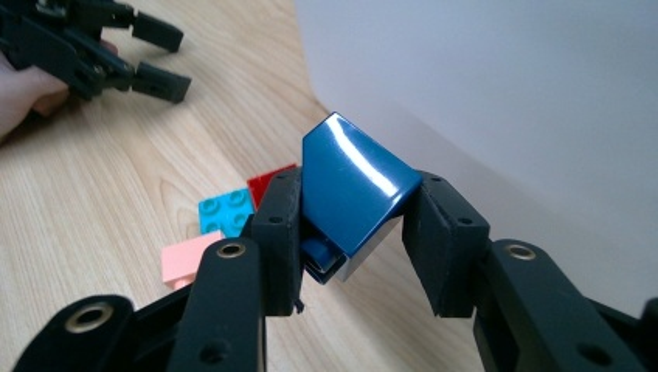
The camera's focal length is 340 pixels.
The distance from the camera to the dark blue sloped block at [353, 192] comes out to 9.3 cm.
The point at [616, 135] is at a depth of 9.1 cm.
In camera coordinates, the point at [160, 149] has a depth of 25.5 cm.
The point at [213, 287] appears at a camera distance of 6.0 cm.
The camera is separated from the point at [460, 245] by 7.4 cm.
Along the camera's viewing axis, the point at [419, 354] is 16.0 cm out.
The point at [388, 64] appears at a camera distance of 15.5 cm.
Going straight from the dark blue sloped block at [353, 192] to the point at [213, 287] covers 4.6 cm.
